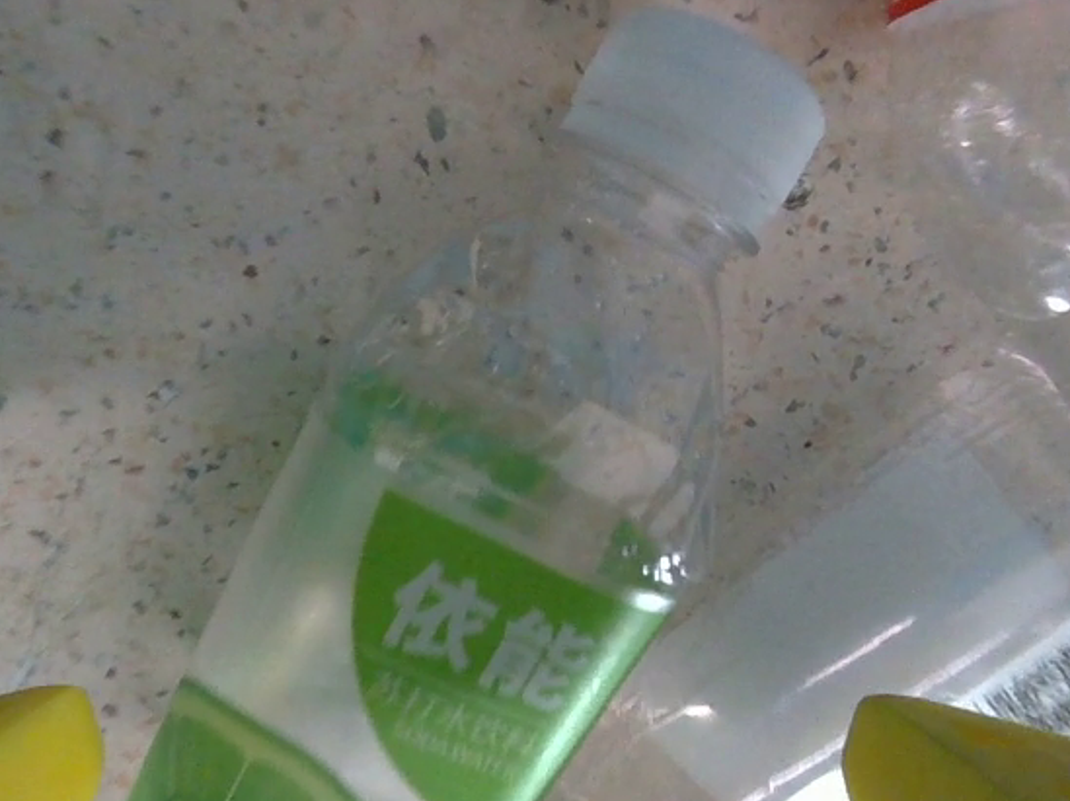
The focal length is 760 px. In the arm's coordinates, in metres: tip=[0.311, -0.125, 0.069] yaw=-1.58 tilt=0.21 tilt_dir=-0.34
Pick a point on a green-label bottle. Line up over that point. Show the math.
Green-label bottle: pixel (478, 648)
Going straight down, the gripper lands at: (468, 714)
Gap right in the image: about 0.001 m
Gap up in the image: about 0.010 m
Image right, in the arm's axes = (cos(yaw), sin(yaw)) = (cos(-1.58), sin(-1.58)) = (-0.009, -1.000)
Image up, in the arm's axes = (-sin(yaw), cos(yaw)) = (1.000, -0.009)
Move = gap right * image right + gap up * image up = 0.001 * (-0.009, -1.000) + 0.010 * (1.000, -0.009) = (0.010, -0.001) m
Goal = tip + move = (0.311, -0.125) + (0.010, -0.001) = (0.321, -0.126) m
Distance to move = sqrt(0.010^2 + (-0.001)^2) = 0.010 m
Lined up already (within 0.02 m)? 0.010 < 0.02, so yes
